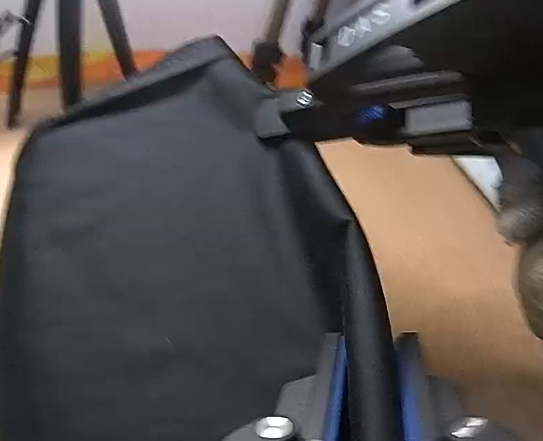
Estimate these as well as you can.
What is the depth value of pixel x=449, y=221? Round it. I'd estimate 28cm.
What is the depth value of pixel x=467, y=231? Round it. I'd estimate 28cm.
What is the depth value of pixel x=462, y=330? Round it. I'd estimate 22cm.
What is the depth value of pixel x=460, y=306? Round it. I'd estimate 23cm.
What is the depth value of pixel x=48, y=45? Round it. I'd estimate 38cm.
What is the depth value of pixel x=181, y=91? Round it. I'd estimate 23cm.
